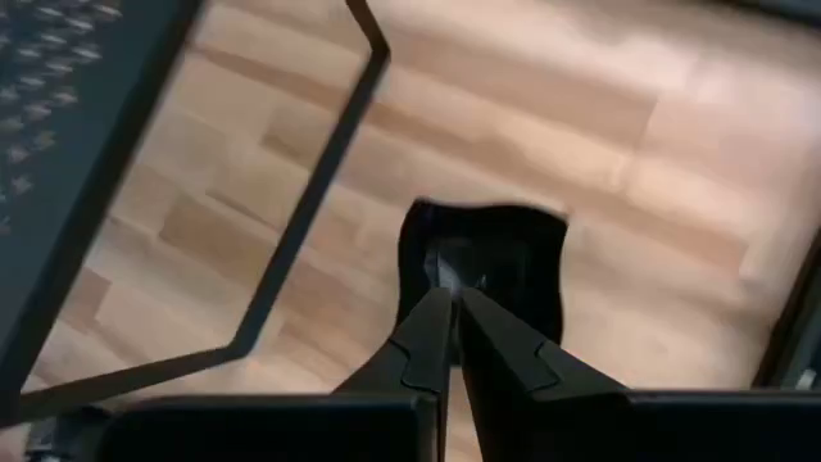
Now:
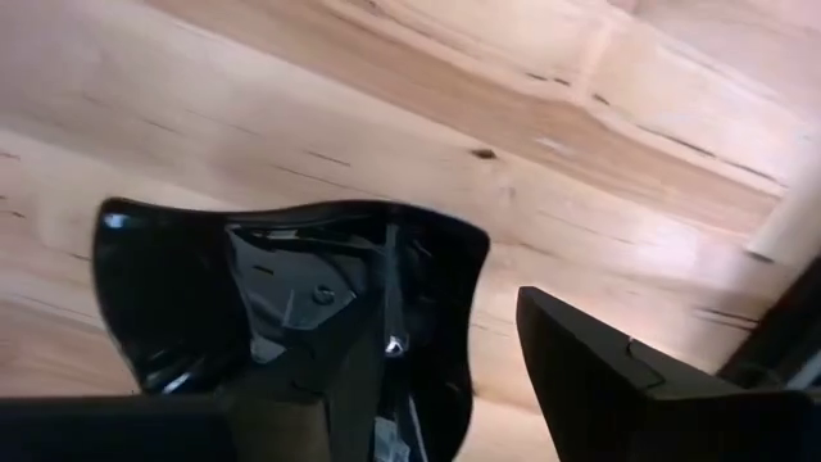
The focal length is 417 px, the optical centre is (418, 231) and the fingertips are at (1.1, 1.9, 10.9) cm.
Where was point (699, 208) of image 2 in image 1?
[698, 248]
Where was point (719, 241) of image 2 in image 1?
[719, 270]
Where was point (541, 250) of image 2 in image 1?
[611, 268]
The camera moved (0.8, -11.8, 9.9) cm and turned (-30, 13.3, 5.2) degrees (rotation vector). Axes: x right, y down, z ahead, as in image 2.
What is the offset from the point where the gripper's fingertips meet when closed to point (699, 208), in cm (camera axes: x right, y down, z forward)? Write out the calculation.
In image 1: (698, 248)
Lens distortion: small
Without the rotation = (698, 248) rotated by (30, -13.3, -5.2) degrees = (590, 1)
Shift in y = 1 - 208 = -207 px
Pixels from centre = 1 - 231 = -230 px
Depth = (focal length * move down - pixels from centre * move ahead) / shift = (417 * (-11.8) - (-230) * 9.9) / (-207) = (-4920.6 - (-2277)) / (-207) = -2643.6 / (-207) = 12.8 cm
Right of the camera = (x - centre x) * depth / focal length = (699 - 418) * 12.8 / 417 = 8.6 cm
Down from the camera = (y - centre y) * depth / focal length = (208 - 231) * 12.8 / 417 = -0.7 cm
From the fingertips = (right, down, depth) - fingertips = (8.6, -0.7, 12.8) - (1.1, 1.9, 10.9) = (7.5, -2.6, 1.9) cm
Between the fingers? no
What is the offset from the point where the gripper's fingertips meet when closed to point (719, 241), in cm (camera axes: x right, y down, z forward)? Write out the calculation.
In image 1: (719, 270)
Lens distortion: small
Without the rotation = (719, 270) rotated by (30, -13.3, -5.2) degrees = (604, 25)
Shift in y = 25 - 241 = -216 px
Pixels from centre = 25 - 231 = -206 px
Depth = (focal length * move down - pixels from centre * move ahead) / shift = (417 * (-11.8) - (-206) * 9.9) / (-216) = (-4920.6 - (-2039.4)) / (-216) = -2881.2 / (-216) = 13.3 cm
Right of the camera = (x - centre x) * depth / focal length = (719 - 418) * 13.3 / 417 = 9.6 cm
Down from the camera = (y - centre y) * depth / focal length = (241 - 231) * 13.3 / 417 = 0.3 cm
From the fingertips = (right, down, depth) - fingertips = (9.6, 0.3, 13.3) - (1.1, 1.9, 10.9) = (8.5, -1.6, 2.4) cm
Between the fingers? no
